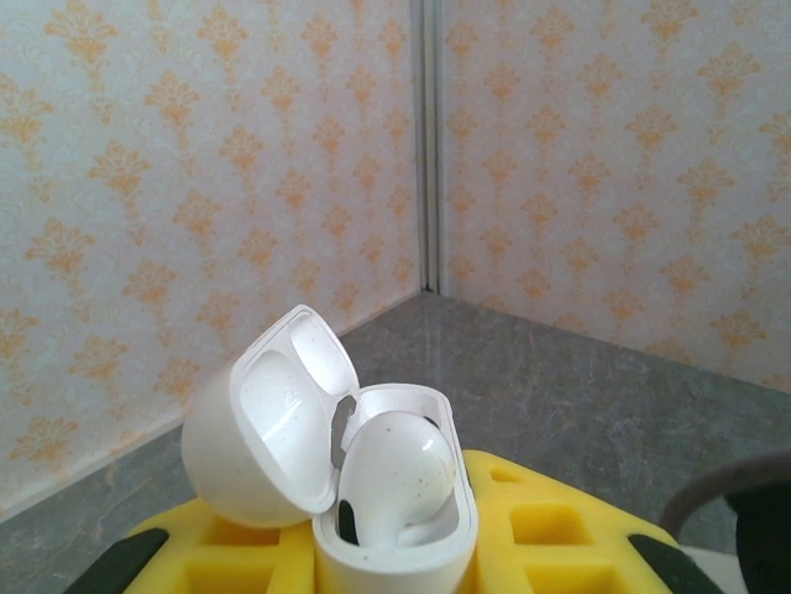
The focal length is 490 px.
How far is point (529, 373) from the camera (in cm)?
62.1
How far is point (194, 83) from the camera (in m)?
0.525
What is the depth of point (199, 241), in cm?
57.3
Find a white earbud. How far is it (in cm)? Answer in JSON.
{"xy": [399, 464], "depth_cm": 6.2}
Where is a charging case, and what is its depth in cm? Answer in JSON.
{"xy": [270, 427], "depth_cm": 5.9}
